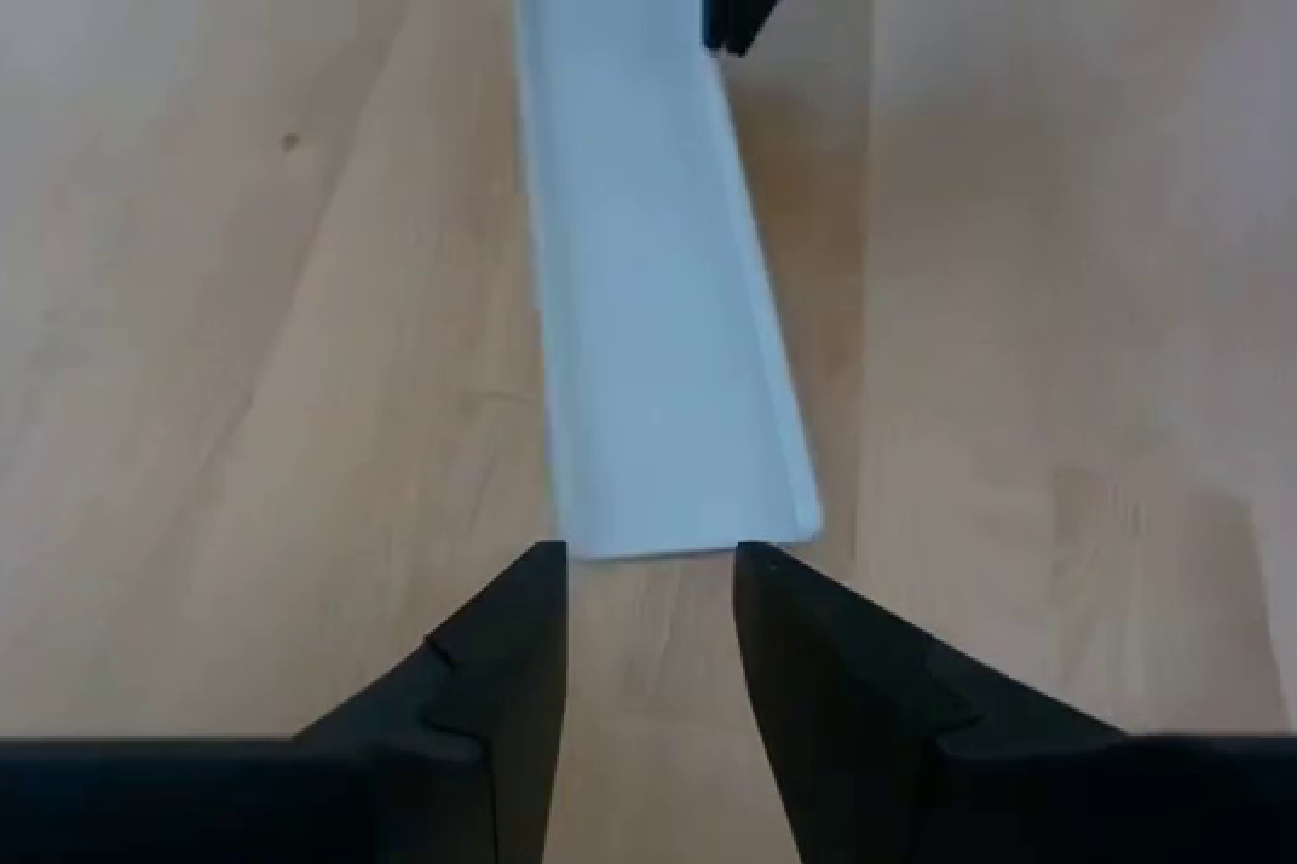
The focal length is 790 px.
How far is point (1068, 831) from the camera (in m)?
0.04
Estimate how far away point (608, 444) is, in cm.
16.7
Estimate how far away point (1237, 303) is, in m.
0.19
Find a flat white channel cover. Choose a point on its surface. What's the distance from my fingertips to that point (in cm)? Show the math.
Where the fingertips would meet: pixel (661, 579), depth ≈ 11.0 cm
Flat white channel cover: pixel (656, 291), depth ≈ 18.3 cm
Ahead = object depth - fingertip depth = 18.3 - 11.0 = 7.3 cm
Right of the fingertips ≈ 0.6 cm
Down from the fingertips ≈ -5.4 cm
Distance = √(ahead² + right² + down²) = √(7.3² + 0.6² + (-5.4)²) = 9.1 cm
